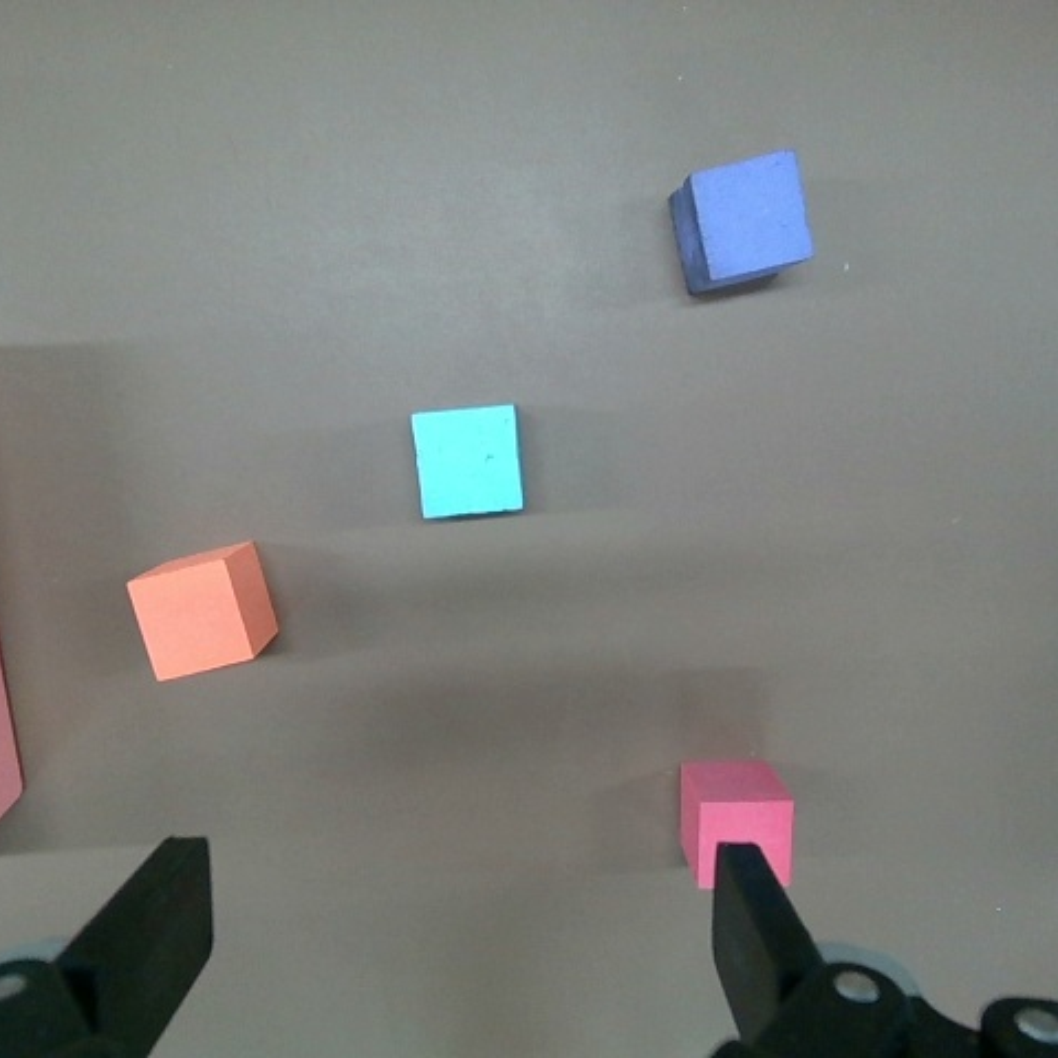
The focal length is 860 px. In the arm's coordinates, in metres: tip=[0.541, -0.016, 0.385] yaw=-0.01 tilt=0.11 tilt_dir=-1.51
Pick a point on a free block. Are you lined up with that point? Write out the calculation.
Free block: pixel (741, 210)
Where the gripper would land: (500, 517)
Error right in the image: about 0.135 m
Error up in the image: about 0.176 m
Image right, in the arm's axes = (cos(yaw), sin(yaw)) = (cos(-0.01), sin(-0.01)) = (1.000, -0.010)
Image up, in the arm's axes = (-sin(yaw), cos(yaw)) = (0.010, 1.000)
Move = error right * image right + error up * image up = 0.135 * (1.000, -0.010) + 0.176 * (0.010, 1.000) = (0.137, 0.175) m
New position = tip + move = (0.541, -0.016) + (0.137, 0.175) = (0.678, 0.159) m
Distance to move = sqrt(0.137^2 + 0.175^2) = 0.222 m
Lined up (within 0.02 m)? 0.222 >= 0.02, so no
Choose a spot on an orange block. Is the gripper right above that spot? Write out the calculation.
Orange block: pixel (201, 607)
Where the gripper would land: (500, 517)
Error right in the image: about -0.173 m
Error up in the image: about -0.039 m
Image right, in the arm's axes = (cos(yaw), sin(yaw)) = (cos(-0.01), sin(-0.01)) = (1.000, -0.010)
Image up, in the arm's axes = (-sin(yaw), cos(yaw)) = (0.010, 1.000)
Move = error right * image right + error up * image up = -0.173 * (1.000, -0.010) + (-0.039) * (0.010, 1.000) = (-0.173, -0.037) m
New position = tip + move = (0.541, -0.016) + (-0.173, -0.037) = (0.368, -0.053) m
Distance to move = sqrt((-0.173)^2 + (-0.037)^2) = 0.177 m
Lined up (within 0.02 m)? 0.177 >= 0.02, so no
